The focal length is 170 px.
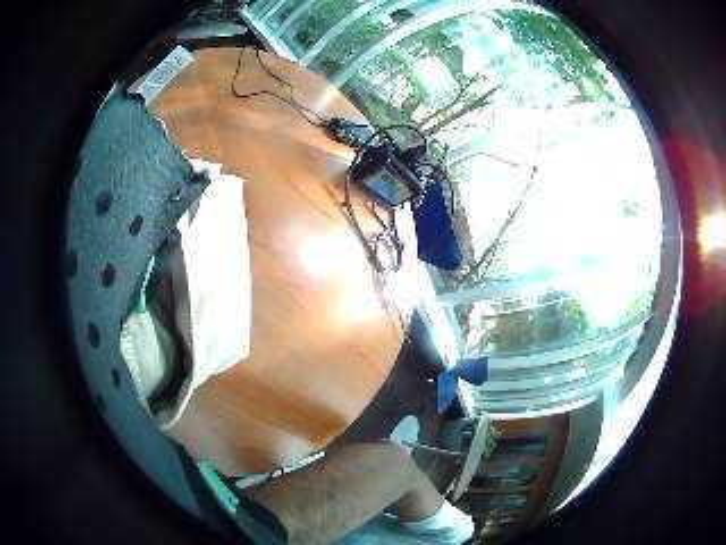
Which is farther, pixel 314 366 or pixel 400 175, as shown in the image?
pixel 400 175

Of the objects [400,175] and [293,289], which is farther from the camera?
[400,175]

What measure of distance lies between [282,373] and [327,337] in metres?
0.08

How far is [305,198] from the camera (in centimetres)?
26.2

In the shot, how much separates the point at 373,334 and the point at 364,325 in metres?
0.03

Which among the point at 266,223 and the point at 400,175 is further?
the point at 400,175

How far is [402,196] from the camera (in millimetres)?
380

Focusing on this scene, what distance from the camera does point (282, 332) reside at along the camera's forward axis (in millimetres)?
181

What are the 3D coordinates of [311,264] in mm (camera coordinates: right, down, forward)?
(-76, 22, 238)

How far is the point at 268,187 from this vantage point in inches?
8.67

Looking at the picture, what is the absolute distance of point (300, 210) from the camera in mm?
251

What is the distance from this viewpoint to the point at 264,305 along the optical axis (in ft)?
0.58

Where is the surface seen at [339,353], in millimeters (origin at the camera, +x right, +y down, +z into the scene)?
(-39, 148, 223)

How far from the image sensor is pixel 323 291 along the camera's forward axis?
239 mm

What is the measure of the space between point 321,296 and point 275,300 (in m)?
0.06

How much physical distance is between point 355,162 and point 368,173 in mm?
54

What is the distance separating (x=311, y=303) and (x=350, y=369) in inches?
4.58

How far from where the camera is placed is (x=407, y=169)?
0.32 metres

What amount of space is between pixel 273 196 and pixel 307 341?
20.1 cm

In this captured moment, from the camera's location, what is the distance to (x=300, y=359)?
0.18 metres

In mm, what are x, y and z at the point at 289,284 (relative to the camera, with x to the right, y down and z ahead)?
(-96, 46, 206)
